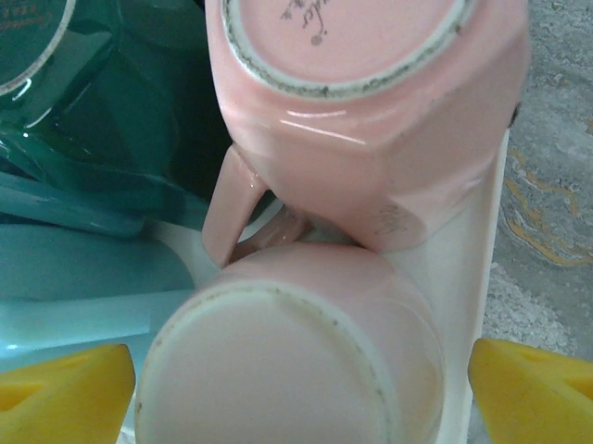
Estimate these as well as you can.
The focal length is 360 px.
camera to the faceted pink mug at (371, 111) distance pls
Measure in cm. Answer "NOT_FOUND" if you can't see it. 6.1
What's the z-distance of the spot at (395, 399) from the camera? Measure in cm. 6.4
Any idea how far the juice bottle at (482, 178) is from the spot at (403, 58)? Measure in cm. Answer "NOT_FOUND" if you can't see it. NOT_FOUND
Depth of the spot at (202, 342) from the viewer? Measure in cm. 7.1
